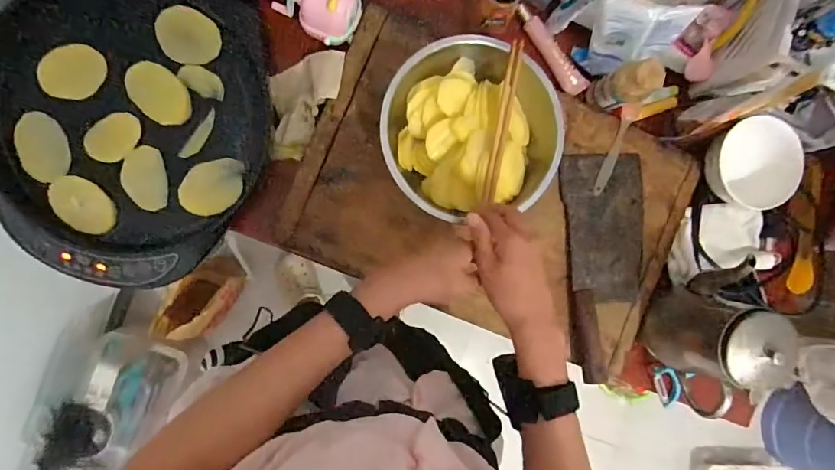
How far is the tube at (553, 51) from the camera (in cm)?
65.3
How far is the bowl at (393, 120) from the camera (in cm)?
57.3
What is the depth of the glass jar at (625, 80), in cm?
61.3
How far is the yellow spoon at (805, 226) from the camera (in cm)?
74.4
